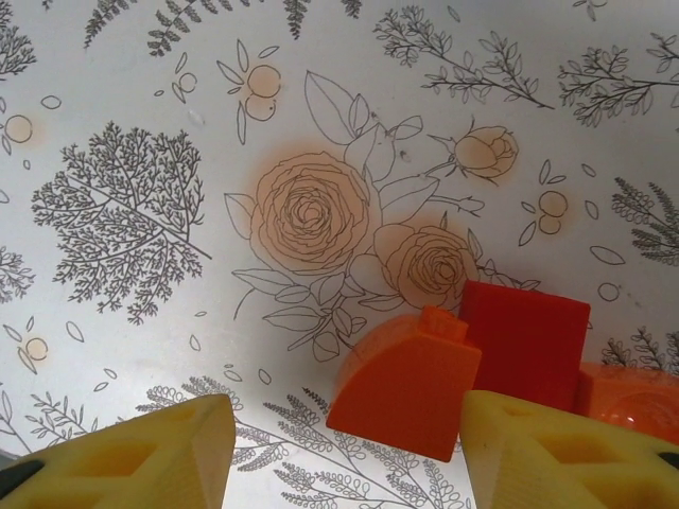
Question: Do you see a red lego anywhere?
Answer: yes

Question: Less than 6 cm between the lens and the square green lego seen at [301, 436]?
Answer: I'd need a view that shows the square green lego, and this one doesn't.

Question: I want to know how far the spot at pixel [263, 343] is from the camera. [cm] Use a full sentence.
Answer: The depth of the spot at pixel [263, 343] is 13.2 cm.

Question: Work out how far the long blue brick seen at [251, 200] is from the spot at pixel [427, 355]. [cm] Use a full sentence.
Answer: I don't see the long blue brick anywhere in the frame.

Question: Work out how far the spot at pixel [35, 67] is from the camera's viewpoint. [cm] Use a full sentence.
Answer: Along the camera's viewing axis, the spot at pixel [35, 67] is 13.3 cm out.

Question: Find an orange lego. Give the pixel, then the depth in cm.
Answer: [408, 382], 10.3 cm

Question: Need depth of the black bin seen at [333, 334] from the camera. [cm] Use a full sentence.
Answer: I don't see any black bin in this image.

